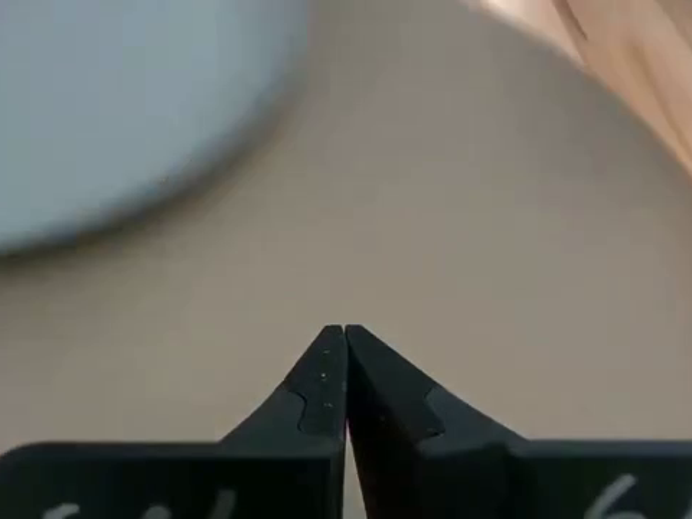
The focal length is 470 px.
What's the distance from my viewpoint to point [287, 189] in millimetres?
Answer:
172
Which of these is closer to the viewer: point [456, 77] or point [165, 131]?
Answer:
point [165, 131]
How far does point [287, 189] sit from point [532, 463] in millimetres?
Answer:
146
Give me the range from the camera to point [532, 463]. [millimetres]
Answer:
36
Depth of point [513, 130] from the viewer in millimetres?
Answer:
213
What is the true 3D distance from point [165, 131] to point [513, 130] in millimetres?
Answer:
148
